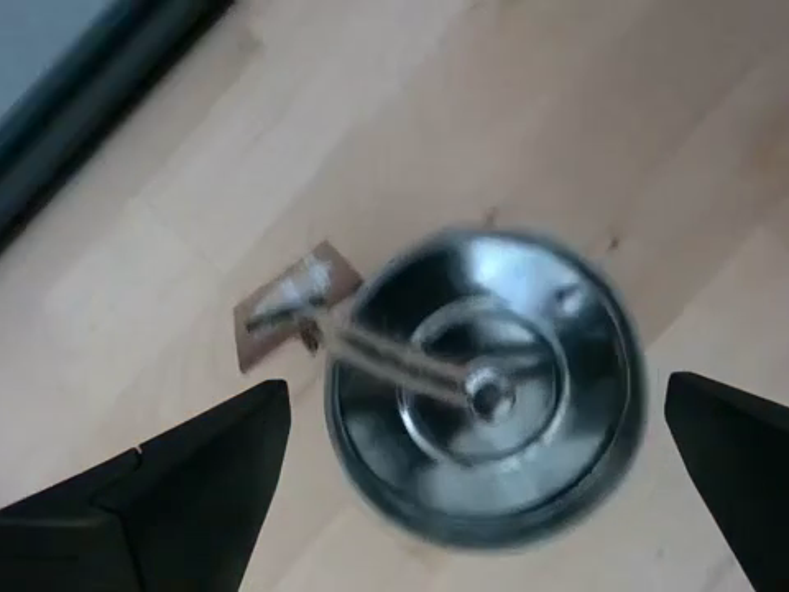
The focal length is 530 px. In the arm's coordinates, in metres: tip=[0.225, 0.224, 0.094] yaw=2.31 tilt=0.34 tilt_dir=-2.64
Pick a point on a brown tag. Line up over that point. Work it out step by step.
Brown tag: pixel (324, 265)
Going straight down, the gripper lands at: (433, 349)
Error right in the image ≈ -0.041 m
Error up in the image ≈ 0.032 m
Image right, in the arm's axes = (cos(yaw), sin(yaw)) = (cos(2.31), sin(2.31)) = (-0.674, 0.739)
Image up, in the arm's axes = (-sin(yaw), cos(yaw)) = (-0.739, -0.674)
Move = error right × image right + error up × image up = -0.041 × (-0.674, 0.739) + 0.032 × (-0.739, -0.674) = (0.004, -0.052) m
Target = tip + move = (0.225, 0.224) + (0.004, -0.052) = (0.229, 0.172) m
Distance to move = √(0.004² + (-0.052)²) = 0.052 m
Lined up to begin with (within 0.02 m)? 0.052 ≥ 0.02, so no
